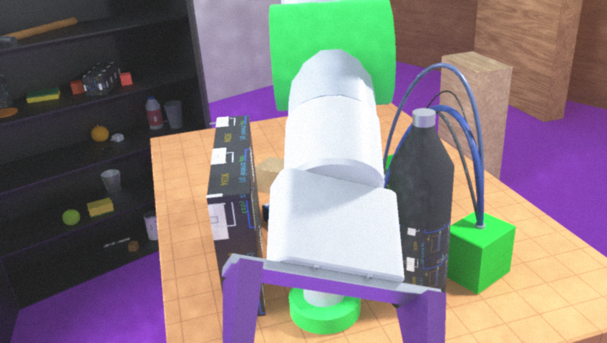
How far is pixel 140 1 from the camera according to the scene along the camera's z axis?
85.94 inches

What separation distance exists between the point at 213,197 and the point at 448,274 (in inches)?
16.23

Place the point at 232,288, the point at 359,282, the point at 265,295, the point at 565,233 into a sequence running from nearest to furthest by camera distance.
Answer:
the point at 232,288, the point at 359,282, the point at 265,295, the point at 565,233

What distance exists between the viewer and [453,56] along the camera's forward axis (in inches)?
98.05

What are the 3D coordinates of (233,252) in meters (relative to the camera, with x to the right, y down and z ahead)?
(-0.101, 0.117, 0.770)

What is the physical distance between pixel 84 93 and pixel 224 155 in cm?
138.8

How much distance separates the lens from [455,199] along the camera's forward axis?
3.638 feet

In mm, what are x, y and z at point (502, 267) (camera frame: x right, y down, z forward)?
(323, 156, 863)

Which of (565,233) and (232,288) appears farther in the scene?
(565,233)

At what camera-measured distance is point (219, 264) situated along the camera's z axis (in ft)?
2.54

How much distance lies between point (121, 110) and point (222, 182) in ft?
5.51

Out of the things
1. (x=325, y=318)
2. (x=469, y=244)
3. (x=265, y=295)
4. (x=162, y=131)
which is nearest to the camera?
(x=325, y=318)

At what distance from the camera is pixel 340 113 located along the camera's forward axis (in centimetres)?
34.8

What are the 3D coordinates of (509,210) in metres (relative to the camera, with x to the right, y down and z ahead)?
(0.408, 0.077, 1.056)

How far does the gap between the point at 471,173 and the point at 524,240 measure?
0.894 feet

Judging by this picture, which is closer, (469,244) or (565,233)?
(469,244)

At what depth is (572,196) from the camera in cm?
249.3

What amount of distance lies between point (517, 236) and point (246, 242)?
51.7 centimetres

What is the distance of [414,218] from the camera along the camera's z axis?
73.2 centimetres

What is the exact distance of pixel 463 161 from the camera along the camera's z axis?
2.809ft

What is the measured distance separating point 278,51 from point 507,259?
2.089ft

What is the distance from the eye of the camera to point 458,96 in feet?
8.03
